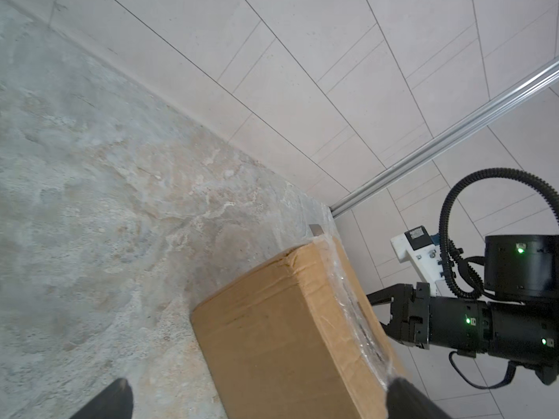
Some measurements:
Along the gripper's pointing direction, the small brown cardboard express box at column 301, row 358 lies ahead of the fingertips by 102 millimeters.
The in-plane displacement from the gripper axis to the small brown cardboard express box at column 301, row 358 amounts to 39 millimeters right and 102 millimeters down.
